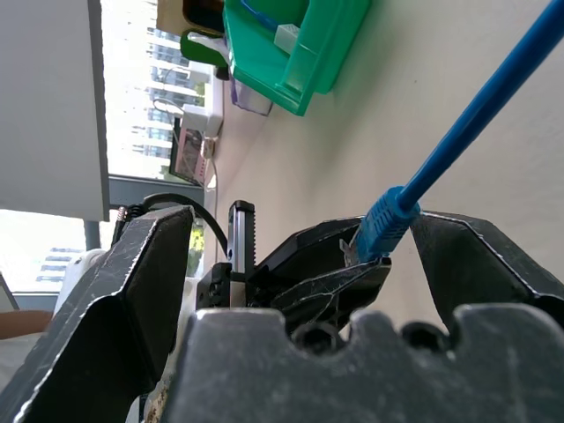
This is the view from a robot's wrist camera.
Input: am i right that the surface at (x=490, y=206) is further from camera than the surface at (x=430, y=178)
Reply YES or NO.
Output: YES
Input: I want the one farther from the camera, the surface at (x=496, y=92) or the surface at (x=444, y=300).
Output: The surface at (x=444, y=300)
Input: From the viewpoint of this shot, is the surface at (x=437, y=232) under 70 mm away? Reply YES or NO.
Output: NO
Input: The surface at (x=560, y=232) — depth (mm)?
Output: About 113 mm
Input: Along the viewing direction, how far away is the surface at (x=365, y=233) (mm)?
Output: About 104 mm
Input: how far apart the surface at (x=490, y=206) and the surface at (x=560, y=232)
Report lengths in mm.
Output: About 28 mm
